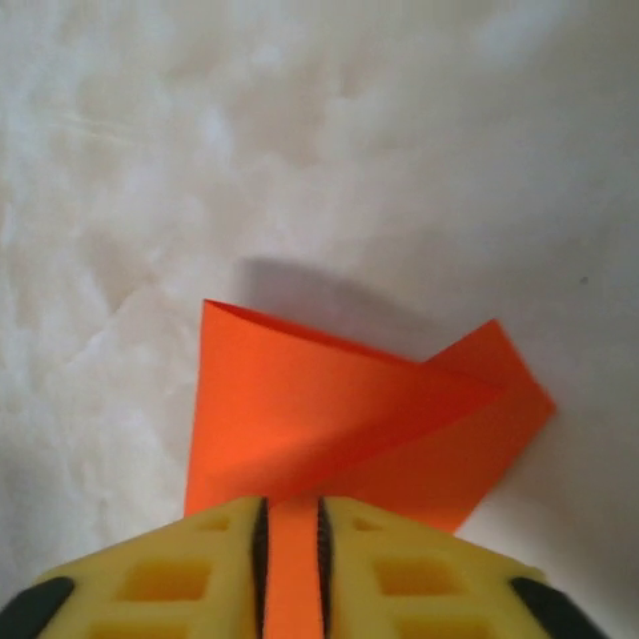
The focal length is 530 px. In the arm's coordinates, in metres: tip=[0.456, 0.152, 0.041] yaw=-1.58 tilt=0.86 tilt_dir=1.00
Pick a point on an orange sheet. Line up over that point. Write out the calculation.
Orange sheet: pixel (309, 413)
Going straight down, the gripper lands at: (346, 500)
Gap right in the image ≈ -0.009 m
Gap up in the image ≈ 0.017 m
Image right, in the arm's axes = (cos(yaw), sin(yaw)) = (cos(-1.58), sin(-1.58)) = (-0.009, -1.000)
Image up, in the arm's axes = (-sin(yaw), cos(yaw)) = (1.000, -0.009)
Move = gap right · image right + gap up · image up = -0.009 · (-0.009, -1.000) + 0.017 · (1.000, -0.009) = (0.017, 0.009) m
Target = tip + move = (0.456, 0.152) + (0.017, 0.009) = (0.473, 0.161) m
Distance to move = √(0.017² + 0.009²) = 0.019 m
Lined up to begin with (within 0.02 m)? 0.019 < 0.02, so yes
